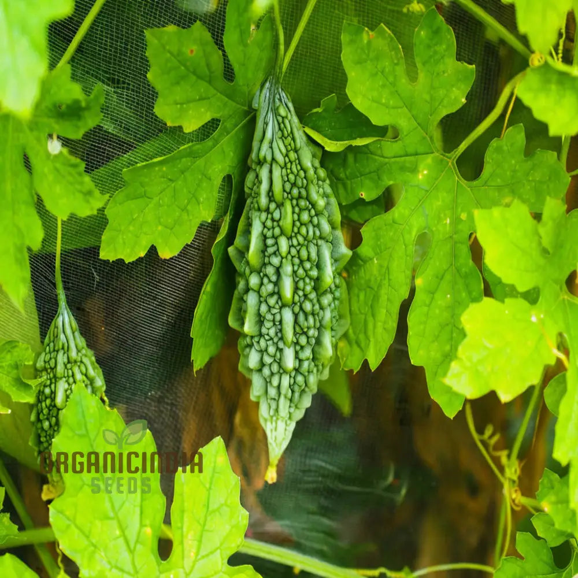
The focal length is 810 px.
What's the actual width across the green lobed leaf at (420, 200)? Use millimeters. 83 mm.
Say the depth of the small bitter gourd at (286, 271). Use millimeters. 282 mm.
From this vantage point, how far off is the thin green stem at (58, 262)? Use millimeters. 310 mm.
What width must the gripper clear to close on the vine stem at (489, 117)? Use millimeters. 3 mm.
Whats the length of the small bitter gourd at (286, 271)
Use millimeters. 143 mm.
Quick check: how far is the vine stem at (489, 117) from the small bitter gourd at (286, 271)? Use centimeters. 10.3 cm.
